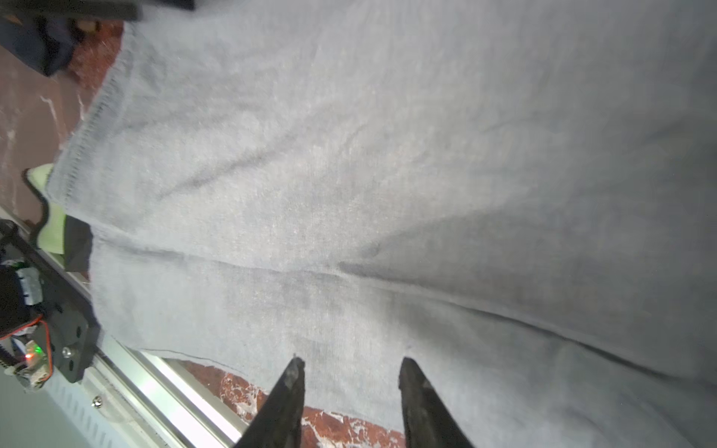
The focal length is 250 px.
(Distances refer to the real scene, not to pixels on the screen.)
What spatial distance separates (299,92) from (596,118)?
14.4 centimetres

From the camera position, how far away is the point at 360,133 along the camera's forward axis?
0.14 metres

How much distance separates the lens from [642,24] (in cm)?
10.1

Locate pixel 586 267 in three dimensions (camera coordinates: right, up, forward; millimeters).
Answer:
(105, -17, 111)

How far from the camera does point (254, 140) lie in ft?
0.53

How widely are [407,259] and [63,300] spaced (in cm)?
32.0

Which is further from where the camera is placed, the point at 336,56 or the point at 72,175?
the point at 72,175

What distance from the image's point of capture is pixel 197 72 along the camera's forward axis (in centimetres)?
17.3

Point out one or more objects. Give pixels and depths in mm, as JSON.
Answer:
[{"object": "grey cloth", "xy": [387, 155], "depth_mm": 136}]

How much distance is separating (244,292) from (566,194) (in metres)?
0.19

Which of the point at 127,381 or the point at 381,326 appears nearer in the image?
the point at 381,326

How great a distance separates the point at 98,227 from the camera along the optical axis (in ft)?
0.66

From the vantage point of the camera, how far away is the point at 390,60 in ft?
0.43

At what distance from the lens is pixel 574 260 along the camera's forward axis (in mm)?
112

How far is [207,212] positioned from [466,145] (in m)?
0.17

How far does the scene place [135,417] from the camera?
223 mm

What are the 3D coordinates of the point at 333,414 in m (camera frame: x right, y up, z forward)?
(-0.010, -0.110, 0.157)

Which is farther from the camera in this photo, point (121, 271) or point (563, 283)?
point (121, 271)
